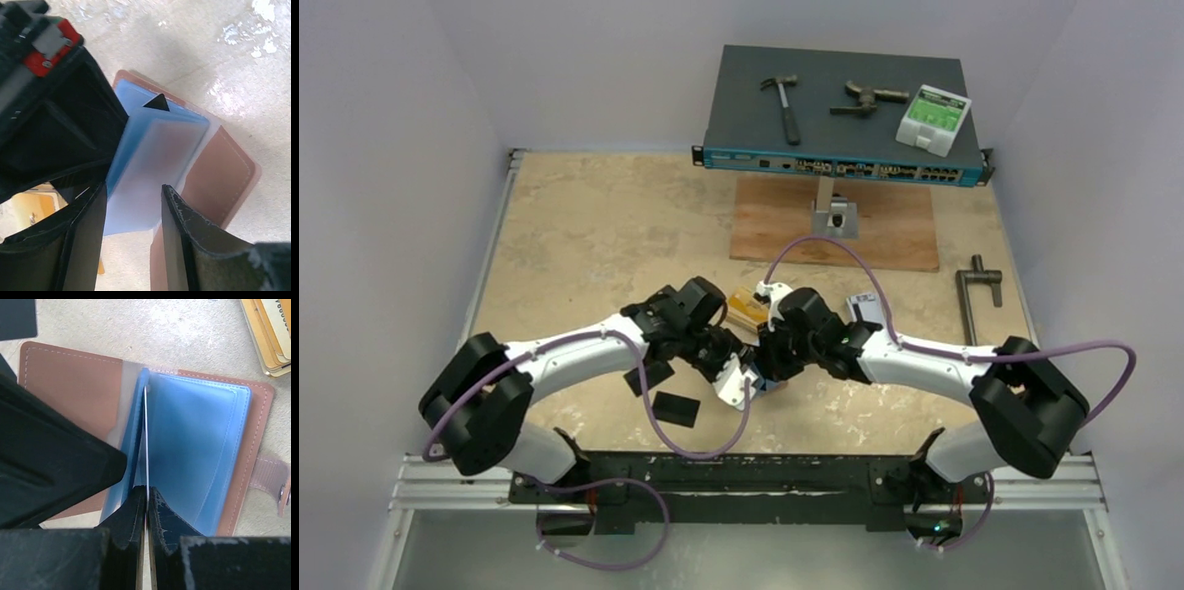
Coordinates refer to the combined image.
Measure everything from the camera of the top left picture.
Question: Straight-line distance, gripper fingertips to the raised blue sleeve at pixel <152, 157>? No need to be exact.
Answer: 2 centimeters.

